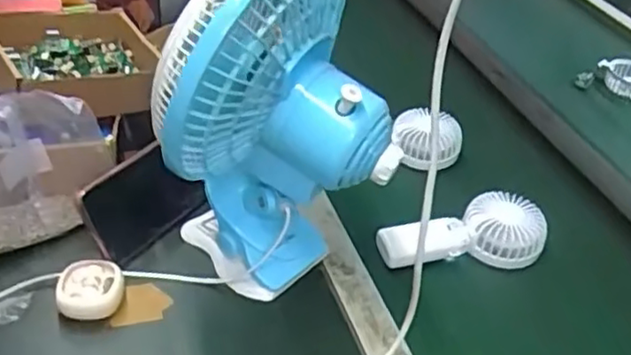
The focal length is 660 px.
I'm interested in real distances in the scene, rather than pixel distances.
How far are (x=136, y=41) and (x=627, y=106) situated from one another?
0.74 m

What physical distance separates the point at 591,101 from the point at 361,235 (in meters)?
0.45

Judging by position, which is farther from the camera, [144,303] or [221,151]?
[144,303]

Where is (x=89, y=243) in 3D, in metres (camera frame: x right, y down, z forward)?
(-0.215, 0.063, 0.636)

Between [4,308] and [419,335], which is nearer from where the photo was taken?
[4,308]

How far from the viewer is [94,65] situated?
0.73 metres

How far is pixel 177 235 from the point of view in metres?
0.67

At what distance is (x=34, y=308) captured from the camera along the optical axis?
1.918 feet

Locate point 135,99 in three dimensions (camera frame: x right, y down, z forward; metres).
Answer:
(-0.184, -0.080, 0.686)

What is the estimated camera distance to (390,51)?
146.8cm

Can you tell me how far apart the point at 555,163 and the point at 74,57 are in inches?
27.02

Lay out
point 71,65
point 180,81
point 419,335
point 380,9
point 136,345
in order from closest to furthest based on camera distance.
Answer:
1. point 180,81
2. point 136,345
3. point 419,335
4. point 71,65
5. point 380,9

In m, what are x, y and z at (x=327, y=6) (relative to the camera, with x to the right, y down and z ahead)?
(0.009, -0.131, 0.510)

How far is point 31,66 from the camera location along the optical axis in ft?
2.34

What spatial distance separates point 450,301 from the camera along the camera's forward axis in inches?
25.96

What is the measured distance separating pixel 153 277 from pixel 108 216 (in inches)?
6.59

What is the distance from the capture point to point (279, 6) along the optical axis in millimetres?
460

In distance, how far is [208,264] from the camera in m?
0.64

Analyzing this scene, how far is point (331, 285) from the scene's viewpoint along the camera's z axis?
0.66 metres

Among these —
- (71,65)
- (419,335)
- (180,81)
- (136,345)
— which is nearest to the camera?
(180,81)

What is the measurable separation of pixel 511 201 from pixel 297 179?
0.27m

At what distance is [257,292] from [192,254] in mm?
89

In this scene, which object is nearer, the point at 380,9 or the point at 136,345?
the point at 136,345
